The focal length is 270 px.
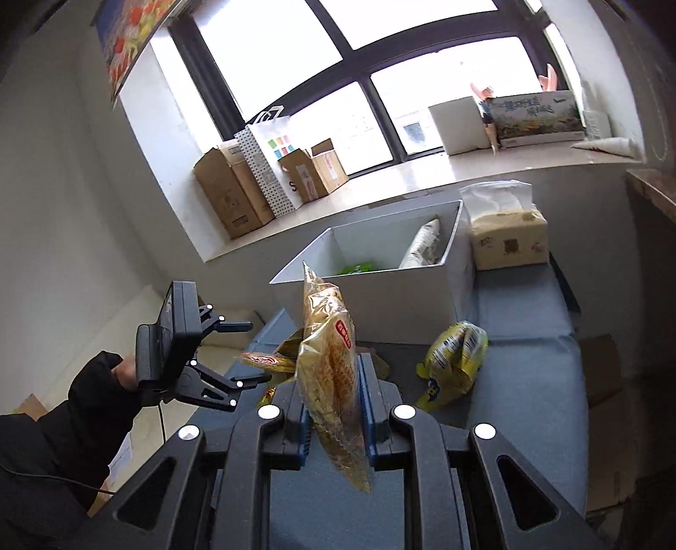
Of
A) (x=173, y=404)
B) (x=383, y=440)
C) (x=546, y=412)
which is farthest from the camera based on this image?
(x=173, y=404)

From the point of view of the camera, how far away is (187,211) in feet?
3.165

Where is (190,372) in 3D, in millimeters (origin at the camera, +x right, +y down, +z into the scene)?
(-172, 110, 258)

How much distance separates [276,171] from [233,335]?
2.272 ft

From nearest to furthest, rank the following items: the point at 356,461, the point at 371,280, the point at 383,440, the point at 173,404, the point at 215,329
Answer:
the point at 383,440 → the point at 356,461 → the point at 371,280 → the point at 215,329 → the point at 173,404

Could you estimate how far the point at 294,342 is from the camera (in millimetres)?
368

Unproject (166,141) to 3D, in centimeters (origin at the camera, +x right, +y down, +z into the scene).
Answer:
(-74.3, -60.4, 87.5)

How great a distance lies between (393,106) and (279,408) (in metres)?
1.129

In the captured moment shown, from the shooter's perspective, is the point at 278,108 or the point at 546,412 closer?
the point at 546,412

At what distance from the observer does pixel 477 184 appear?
1.254 ft

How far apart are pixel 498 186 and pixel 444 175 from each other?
8.56 inches

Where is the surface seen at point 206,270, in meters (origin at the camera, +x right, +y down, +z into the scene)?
(-0.565, -0.026, 1.042)

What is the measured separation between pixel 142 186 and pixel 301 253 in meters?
0.986

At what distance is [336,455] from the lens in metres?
0.086

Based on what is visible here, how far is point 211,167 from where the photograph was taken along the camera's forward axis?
0.938 meters

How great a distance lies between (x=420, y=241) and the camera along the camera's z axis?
37.4 centimetres

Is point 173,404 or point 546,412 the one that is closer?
point 546,412

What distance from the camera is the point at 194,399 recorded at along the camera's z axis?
24.1 centimetres

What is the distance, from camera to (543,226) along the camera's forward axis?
0.310m

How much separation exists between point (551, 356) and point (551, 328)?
0.046 meters

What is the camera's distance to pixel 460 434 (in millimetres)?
66

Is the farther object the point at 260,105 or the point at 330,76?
the point at 260,105

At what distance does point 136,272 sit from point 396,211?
1.350 metres
